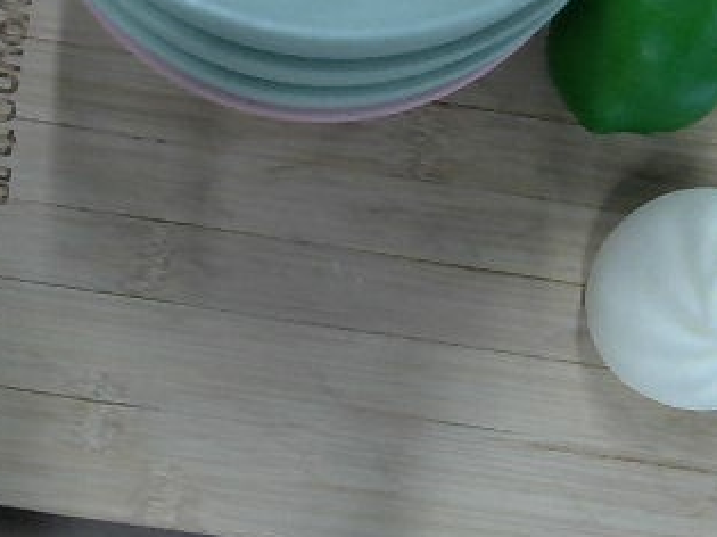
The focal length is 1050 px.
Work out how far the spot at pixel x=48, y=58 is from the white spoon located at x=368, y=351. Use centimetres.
no white spoon in view
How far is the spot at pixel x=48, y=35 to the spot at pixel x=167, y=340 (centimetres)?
about 9.1cm
